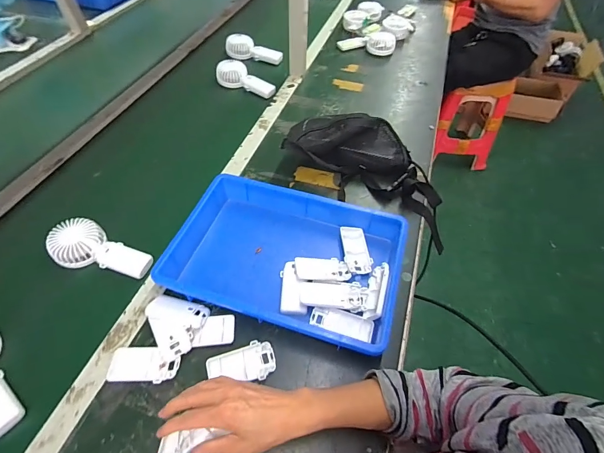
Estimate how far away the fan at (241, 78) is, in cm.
91.9
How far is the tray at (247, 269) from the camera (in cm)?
54.2
